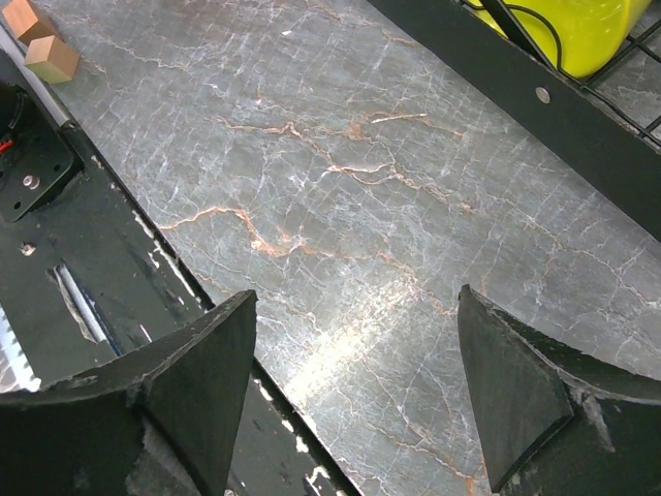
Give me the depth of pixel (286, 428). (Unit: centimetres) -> 23.5 cm
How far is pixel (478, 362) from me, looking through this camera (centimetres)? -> 11.8 cm
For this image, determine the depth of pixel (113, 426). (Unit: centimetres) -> 6.4 cm
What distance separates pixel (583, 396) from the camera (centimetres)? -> 6.3 cm
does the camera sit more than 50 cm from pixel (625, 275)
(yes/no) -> no
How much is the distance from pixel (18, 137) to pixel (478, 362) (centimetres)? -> 39.9 cm
